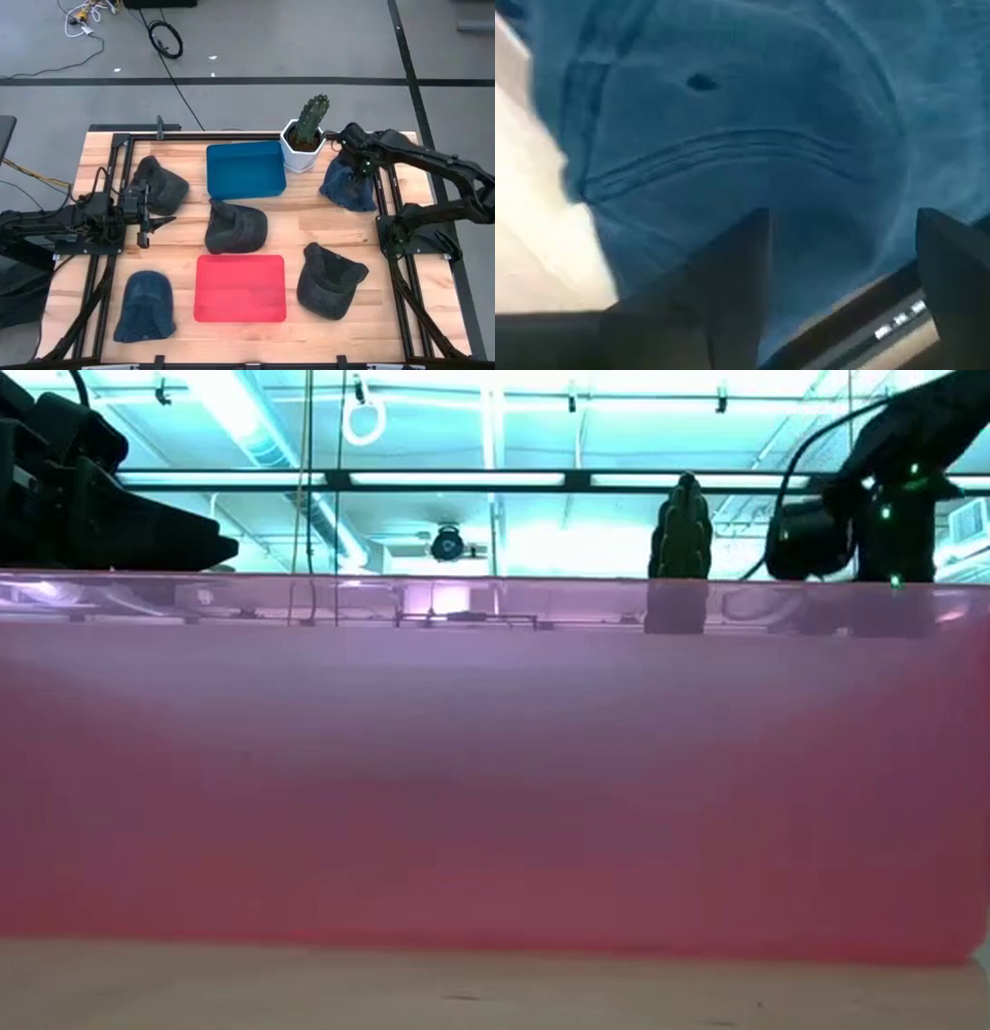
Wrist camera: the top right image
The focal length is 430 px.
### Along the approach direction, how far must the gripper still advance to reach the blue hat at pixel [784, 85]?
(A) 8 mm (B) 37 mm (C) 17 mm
B

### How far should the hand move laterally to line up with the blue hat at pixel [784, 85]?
Left 18 mm.

